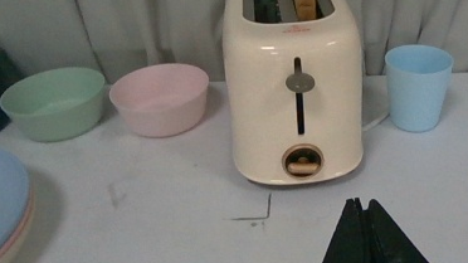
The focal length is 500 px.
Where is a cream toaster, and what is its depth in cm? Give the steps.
Pixel: (293, 72)
Opposite edges: (227, 84), (361, 71)
Span in pixels = √((361 - 227)² + (84 - 71)²) = 135 px
True span ≈ 12.5 cm
Distance = focal length × true span / span in pixels = 500 × 12.5 / 135 = 46.3 cm
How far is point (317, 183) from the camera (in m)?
0.51
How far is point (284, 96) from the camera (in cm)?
44.5
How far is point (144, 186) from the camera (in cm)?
51.4
